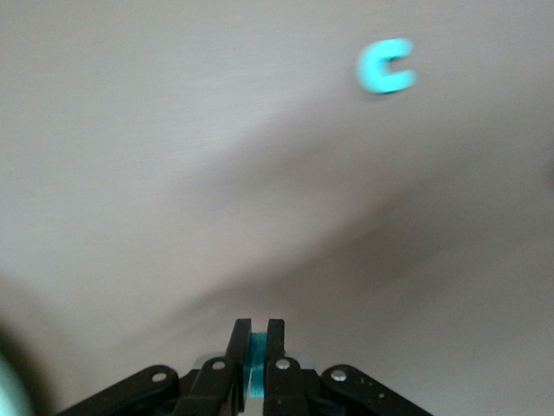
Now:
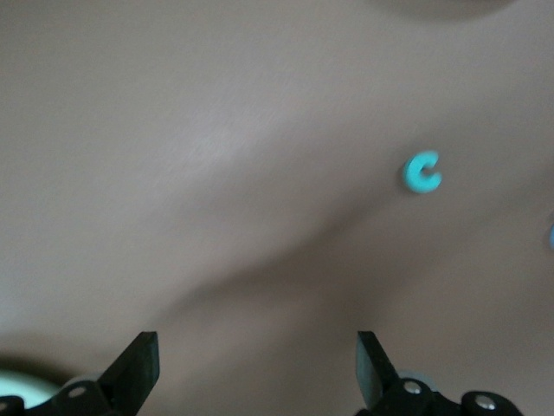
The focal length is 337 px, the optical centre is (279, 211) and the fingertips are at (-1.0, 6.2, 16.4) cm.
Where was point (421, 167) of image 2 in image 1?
[379, 56]
